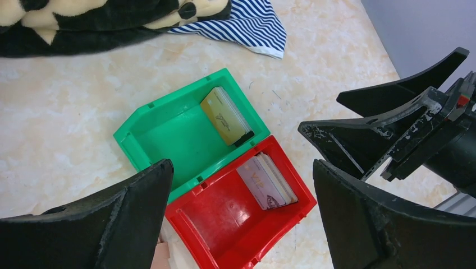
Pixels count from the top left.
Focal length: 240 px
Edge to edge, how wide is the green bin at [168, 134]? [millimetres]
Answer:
120 mm
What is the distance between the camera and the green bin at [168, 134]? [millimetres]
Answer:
381 mm
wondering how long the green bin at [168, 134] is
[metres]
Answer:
0.18 m
